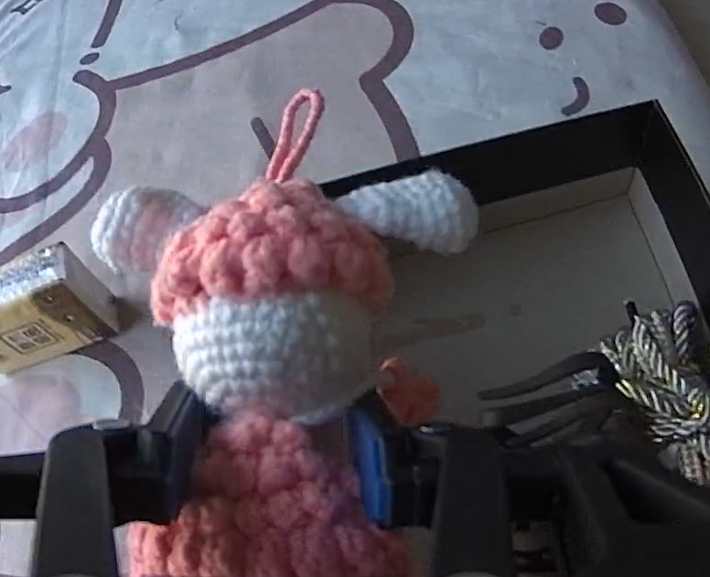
the spot at pixel x=616, y=14 vs the spot at pixel x=523, y=425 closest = spot at pixel x=523, y=425
the spot at pixel x=53, y=57 camera range (millimeters) = 425
distance camera to the spot at pixel x=62, y=488 (millimeters) = 74
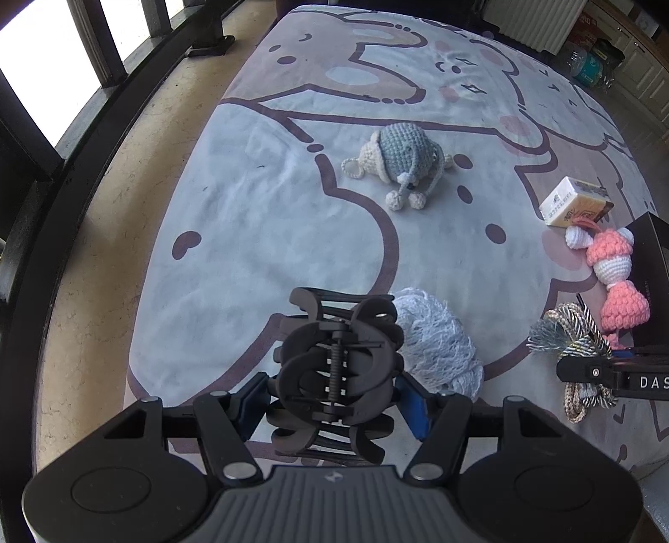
the spot at pixel x=196, y=89 vs the spot at pixel x=376, y=345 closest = spot at pixel x=376, y=345
the spot at pixel x=459, y=190 camera range (millimeters) = 269
distance camera to the spot at pixel x=189, y=90 (millimeters) = 400
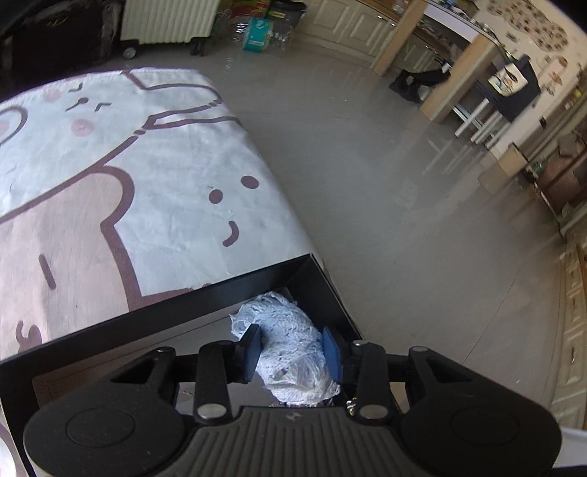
the spot at pixel x=89, y=167 vs the spot at pixel x=477, y=384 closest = spot at pixel x=477, y=384
the spot at pixel x=168, y=48 camera range (millimeters) = 735
distance camera to the spot at pixel x=346, y=333 (millimeters) = 146
